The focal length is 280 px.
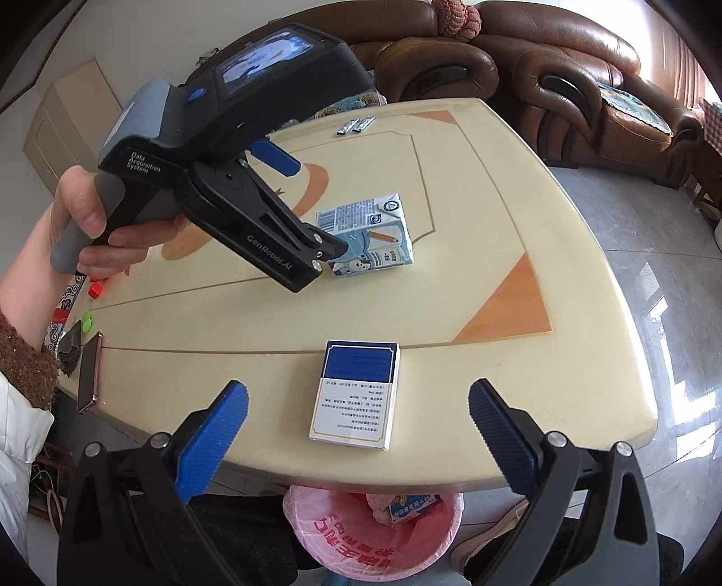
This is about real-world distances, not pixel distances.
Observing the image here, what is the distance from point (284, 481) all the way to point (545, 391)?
246 mm

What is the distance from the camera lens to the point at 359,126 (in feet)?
1.688

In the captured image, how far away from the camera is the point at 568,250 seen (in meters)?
0.248

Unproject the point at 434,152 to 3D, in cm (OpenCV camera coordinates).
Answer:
(13.0, -25.6, 40.5)

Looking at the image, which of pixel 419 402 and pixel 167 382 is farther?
pixel 167 382

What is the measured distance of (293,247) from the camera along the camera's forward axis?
0.136m

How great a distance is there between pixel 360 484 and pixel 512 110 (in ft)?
4.598

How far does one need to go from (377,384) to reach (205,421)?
5.77 inches

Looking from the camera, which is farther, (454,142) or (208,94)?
(454,142)

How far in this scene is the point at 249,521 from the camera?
30.2 centimetres

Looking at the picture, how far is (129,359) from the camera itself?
1.083 ft

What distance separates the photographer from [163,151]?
7.6 cm

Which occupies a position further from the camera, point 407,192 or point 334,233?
point 407,192

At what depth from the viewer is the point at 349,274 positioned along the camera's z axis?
0.971 feet

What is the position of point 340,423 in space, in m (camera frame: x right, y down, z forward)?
(-0.013, 0.090, 0.197)

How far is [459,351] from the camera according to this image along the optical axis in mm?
227

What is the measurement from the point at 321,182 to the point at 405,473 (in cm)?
42.3
